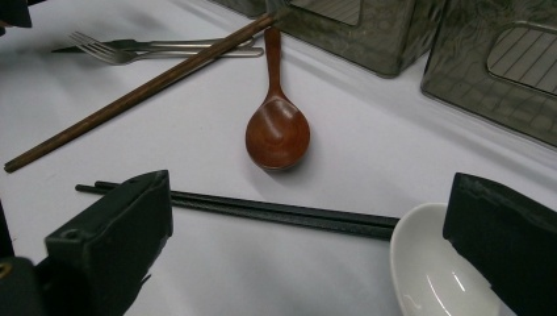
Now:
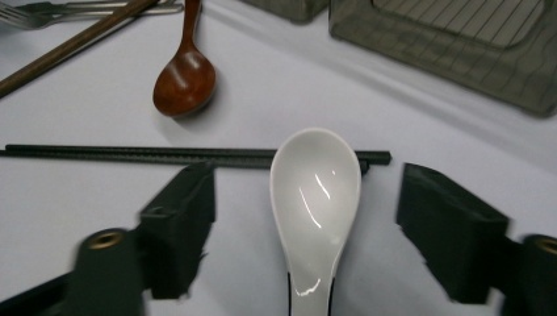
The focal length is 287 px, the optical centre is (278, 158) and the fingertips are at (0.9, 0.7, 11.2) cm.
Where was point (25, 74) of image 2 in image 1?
[114, 109]
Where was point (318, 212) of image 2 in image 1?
[450, 302]
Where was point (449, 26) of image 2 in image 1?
out of view
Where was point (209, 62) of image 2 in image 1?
[301, 113]
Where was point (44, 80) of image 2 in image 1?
[129, 116]
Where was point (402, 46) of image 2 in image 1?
[513, 112]
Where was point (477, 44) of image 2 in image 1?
out of view
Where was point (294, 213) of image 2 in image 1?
[421, 297]
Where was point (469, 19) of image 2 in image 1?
out of view
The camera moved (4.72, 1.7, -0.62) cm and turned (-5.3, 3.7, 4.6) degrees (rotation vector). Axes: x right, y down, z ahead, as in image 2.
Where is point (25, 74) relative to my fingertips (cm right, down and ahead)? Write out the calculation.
Match in image 1: (114, 109)
Lens distortion: small
With the camera's turn undone = (114, 109) rotated by (5.3, -3.7, -4.6) degrees = (80, 94)
Shift in x = 80 - 25 = 55 px
Pixels from centre = 80 - 278 = -198 px
Depth = (focal length * move right - pixels from centre * move ahead) / shift = (287 * 4.72 - (-198) * (-0.62)) / 55 = (1354.64 - 122.76) / 55 = 1231.88 / 55 = 22.4 cm
Right of the camera ≈ -19.9 cm
Down from the camera ≈ -6.6 cm
From the fingertips = (right, down, depth) - fingertips = (-19.9, -6.6, 22.4) - (0.9, 0.7, 11.2) = (-20.8, -7.3, 11.2) cm
Would the fingertips close on that exact spot? no
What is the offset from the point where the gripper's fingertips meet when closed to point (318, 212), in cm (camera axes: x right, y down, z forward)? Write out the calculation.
Match in image 1: (450, 302)
Lens distortion: small
With the camera's turn undone = (450, 302) rotated by (5.3, -3.7, -4.6) degrees = (429, 254)
Shift in x = 429 - 318 = 111 px
Pixels from centre = 429 - 278 = 151 px
Depth = (focal length * move right - pixels from centre * move ahead) / shift = (287 * 4.72 - 151 * (-0.62)) / 111 = (1354.64 - (-93.62)) / 111 = 1448.26 / 111 = 13.0 cm
Right of the camera = (x - centre x) * depth / focal length = (318 - 278) * 13.0 / 287 = 1.8 cm
Down from the camera = (y - centre y) * depth / focal length = (212 - 158) * 13.0 / 287 = 2.4 cm
From the fingertips = (right, down, depth) - fingertips = (1.8, 2.4, 13.0) - (0.9, 0.7, 11.2) = (0.9, 1.7, 1.8) cm
Would the fingertips close on that exact spot? no
